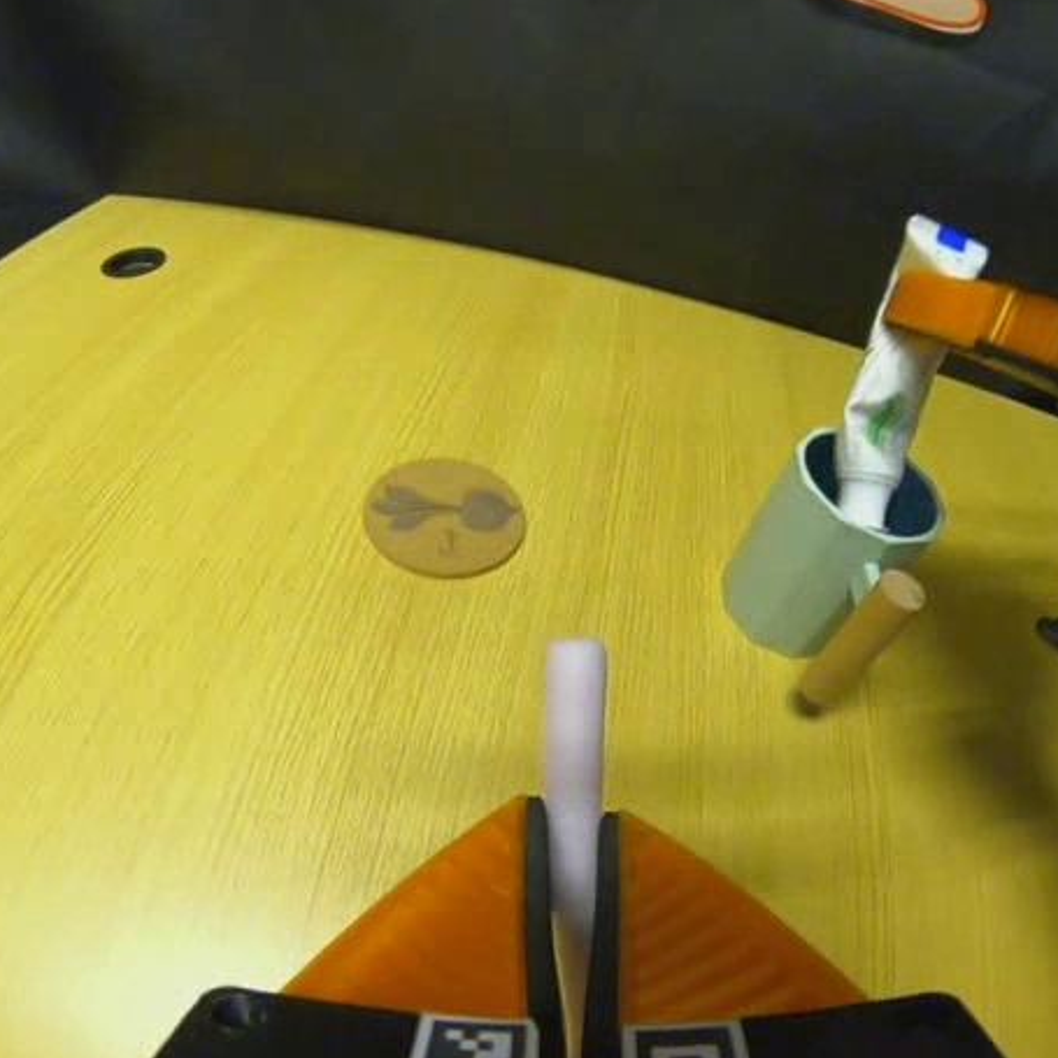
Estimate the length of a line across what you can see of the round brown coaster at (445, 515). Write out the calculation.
True size ≈ 8.9 cm
Edge pixels: (363, 519), (526, 519)
Size in pixels = 526 - 363 = 163 px
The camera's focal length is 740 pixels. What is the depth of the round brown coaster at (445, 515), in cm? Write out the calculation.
Distance from the camera = focal length × true size / size in pixels = 740 × 8.9 / 163 = 40.4 cm
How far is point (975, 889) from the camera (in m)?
0.291
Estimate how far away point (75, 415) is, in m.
0.368
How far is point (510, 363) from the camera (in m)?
0.520
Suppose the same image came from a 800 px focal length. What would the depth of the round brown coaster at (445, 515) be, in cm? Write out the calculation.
Distance from the camera = focal length × true size / size in pixels = 800 × 8.9 / 163 = 43.7 cm
